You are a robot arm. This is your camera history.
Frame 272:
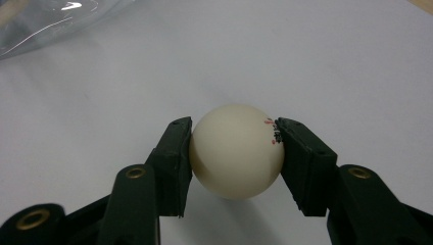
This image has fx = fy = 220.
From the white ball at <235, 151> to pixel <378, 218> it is 1.6 inches.
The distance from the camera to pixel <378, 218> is 2.0 inches.
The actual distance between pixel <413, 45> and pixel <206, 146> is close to 9.0 inches.
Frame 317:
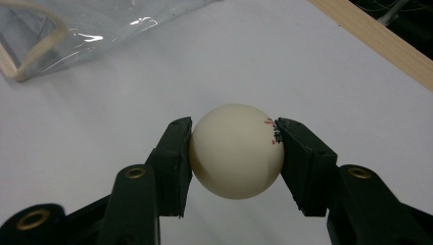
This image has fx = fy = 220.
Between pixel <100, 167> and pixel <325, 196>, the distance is 6.5 inches.
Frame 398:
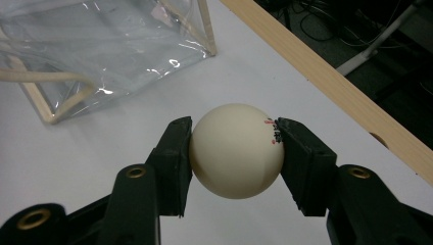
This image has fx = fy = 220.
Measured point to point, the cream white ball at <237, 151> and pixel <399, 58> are 77.5 inches apart.
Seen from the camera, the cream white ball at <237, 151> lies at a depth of 3.1 inches.
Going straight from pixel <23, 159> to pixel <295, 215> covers 11.9 inches.
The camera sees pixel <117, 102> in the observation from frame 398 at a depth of 11.3 inches.
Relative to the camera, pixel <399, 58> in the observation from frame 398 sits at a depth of 60.1 inches.
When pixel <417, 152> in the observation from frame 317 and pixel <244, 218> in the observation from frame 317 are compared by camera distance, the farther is pixel <417, 152> in the observation from frame 317.
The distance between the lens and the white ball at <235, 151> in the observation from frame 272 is 2.9 inches.
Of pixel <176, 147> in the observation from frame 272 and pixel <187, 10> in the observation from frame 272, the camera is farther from pixel <187, 10> in the observation from frame 272.
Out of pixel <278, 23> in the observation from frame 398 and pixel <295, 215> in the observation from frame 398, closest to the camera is pixel <295, 215> in the observation from frame 398.
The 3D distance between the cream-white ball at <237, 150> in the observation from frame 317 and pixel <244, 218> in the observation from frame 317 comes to 4.6 inches.
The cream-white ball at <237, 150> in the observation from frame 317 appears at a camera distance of 3.2 inches.
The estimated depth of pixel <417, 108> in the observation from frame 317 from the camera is 9.7 inches.
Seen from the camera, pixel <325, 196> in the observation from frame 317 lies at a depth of 2.9 inches.
